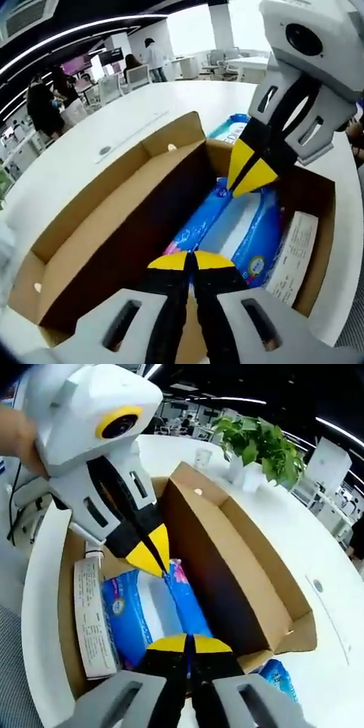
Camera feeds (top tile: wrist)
Input: Does the white printed slip at (293,254) or the spot at pixel (137,199) sit farther from the camera?
Output: spot at pixel (137,199)
Input: What's the depth to the spot at pixel (255,150) (centimetres)? Just the number.
Output: 11.5
Input: Give me the depth of the spot at pixel (78,132). Answer in centimetres. Just the number.
Output: 63.0
Input: Does the spot at pixel (291,248) or the spot at pixel (165,47) sit farther from the camera?
Output: spot at pixel (165,47)
Input: I'd like the distance from the camera to the spot at pixel (105,278). Answer in centimetres. Just the number.
Output: 11.6
Input: Could you work out the distance between the spot at pixel (291,248) and the white printed slip at (293,254) (centimetres)? Just the number.
Output: 0.6
